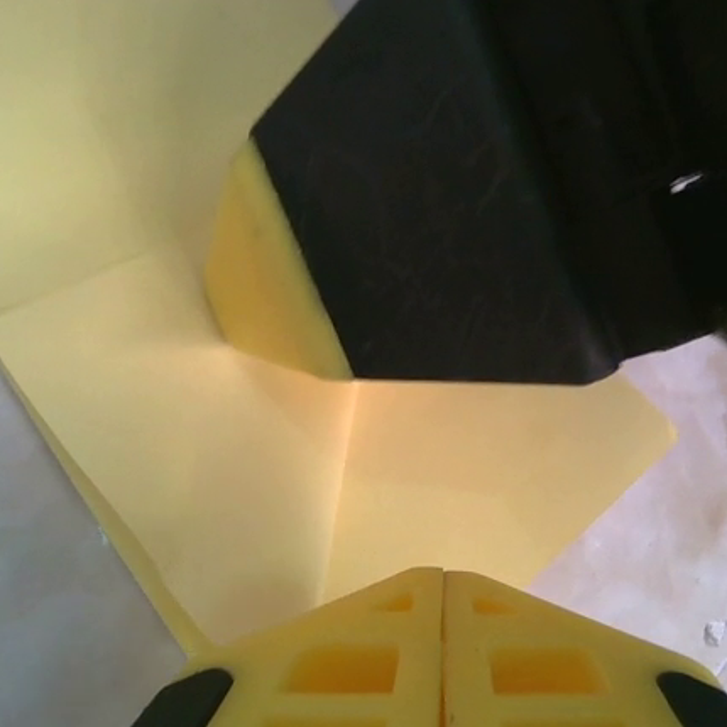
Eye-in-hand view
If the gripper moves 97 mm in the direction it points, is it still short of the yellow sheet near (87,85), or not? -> No
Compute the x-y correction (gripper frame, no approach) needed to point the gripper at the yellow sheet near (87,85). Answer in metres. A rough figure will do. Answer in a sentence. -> In the gripper's frame, pointing the fingers straight at the yellow sheet near (87,85) calls for a shift of 0.06 m to the left and 0.06 m up.
